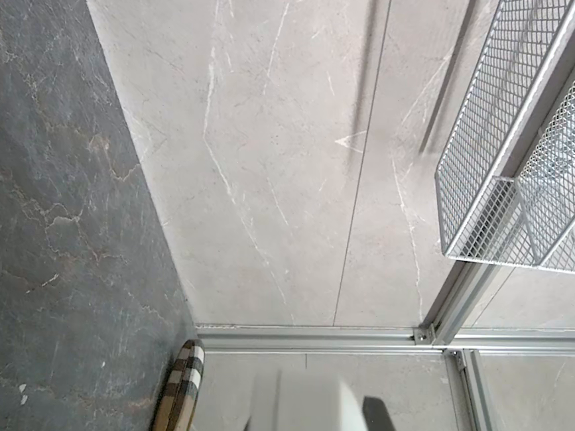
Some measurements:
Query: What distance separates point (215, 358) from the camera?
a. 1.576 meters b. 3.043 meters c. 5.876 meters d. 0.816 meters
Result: d
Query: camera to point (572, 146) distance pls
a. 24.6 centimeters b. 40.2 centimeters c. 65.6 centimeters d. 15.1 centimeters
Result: b
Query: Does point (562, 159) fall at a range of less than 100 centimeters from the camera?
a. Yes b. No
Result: a
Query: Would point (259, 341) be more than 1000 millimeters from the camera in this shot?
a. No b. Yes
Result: a
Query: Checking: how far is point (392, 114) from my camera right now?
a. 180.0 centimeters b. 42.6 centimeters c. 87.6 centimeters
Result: b
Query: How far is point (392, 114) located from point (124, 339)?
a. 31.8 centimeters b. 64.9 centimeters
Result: a
